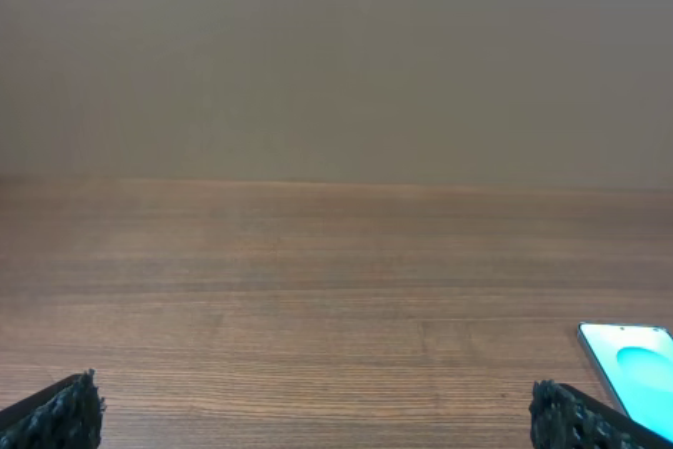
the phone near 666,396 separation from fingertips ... 33.0cm
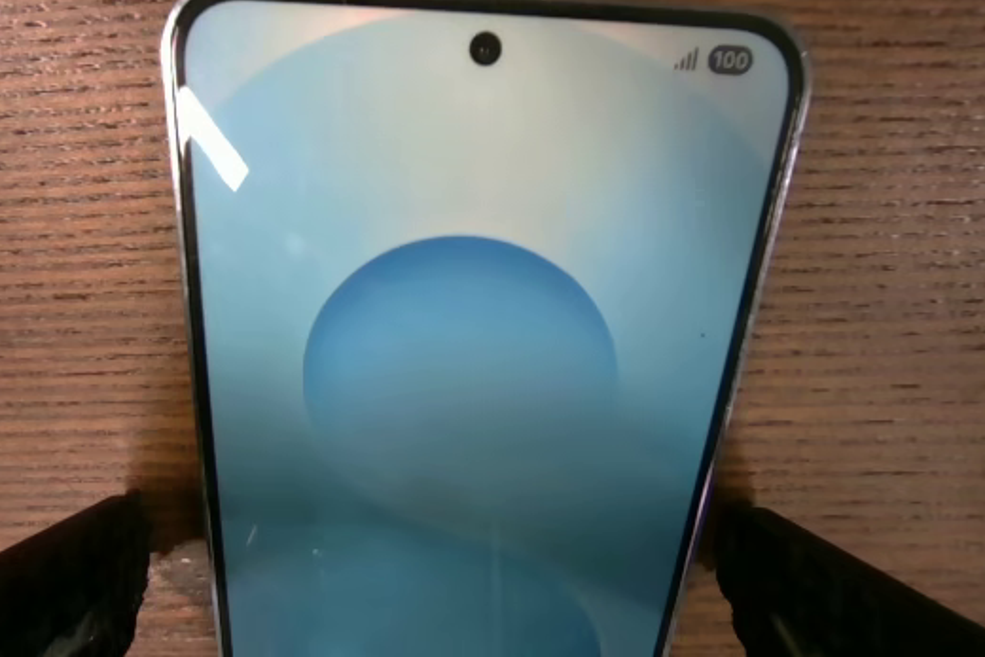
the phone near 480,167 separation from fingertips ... 5.6cm
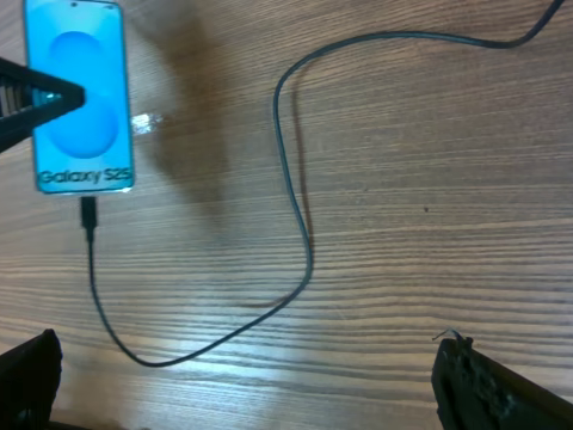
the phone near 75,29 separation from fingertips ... 28.1cm
